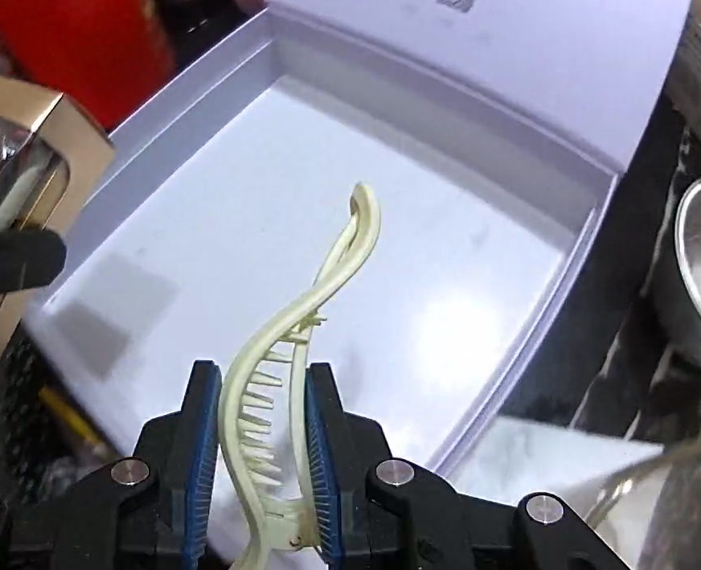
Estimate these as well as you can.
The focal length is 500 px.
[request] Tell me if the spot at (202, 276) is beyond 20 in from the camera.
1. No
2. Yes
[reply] 1
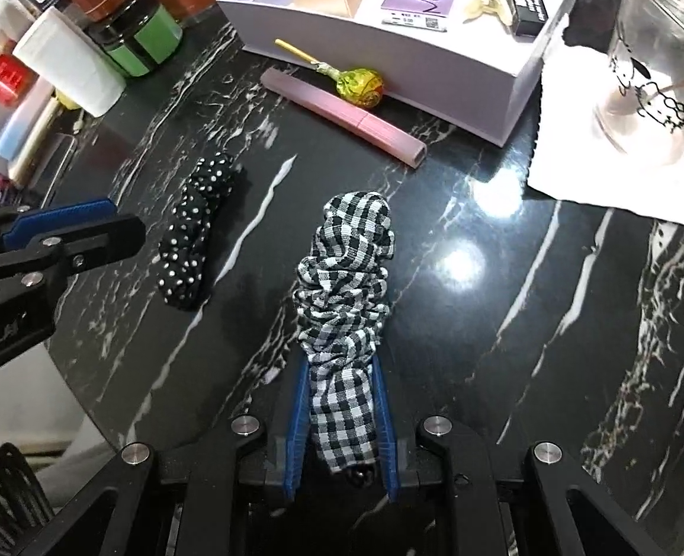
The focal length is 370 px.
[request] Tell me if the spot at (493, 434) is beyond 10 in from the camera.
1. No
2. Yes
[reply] 1
